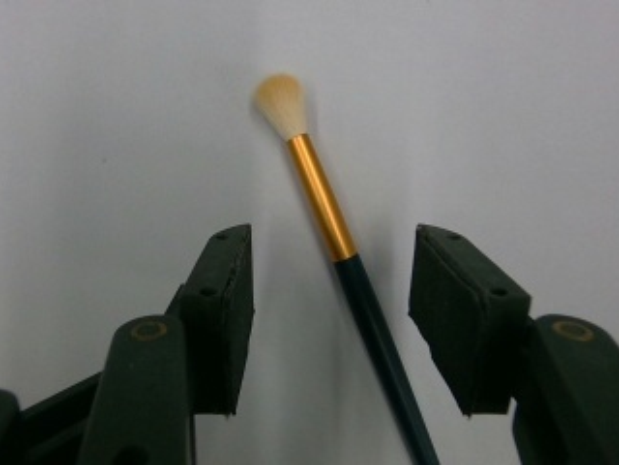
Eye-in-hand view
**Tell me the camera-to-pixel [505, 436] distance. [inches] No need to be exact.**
5 inches from the camera.

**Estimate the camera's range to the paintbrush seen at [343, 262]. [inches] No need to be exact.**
I'd say 5 inches.

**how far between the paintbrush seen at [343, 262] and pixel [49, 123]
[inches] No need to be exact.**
Straight line: 3 inches.

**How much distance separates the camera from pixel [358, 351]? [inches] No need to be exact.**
5 inches, roughly.

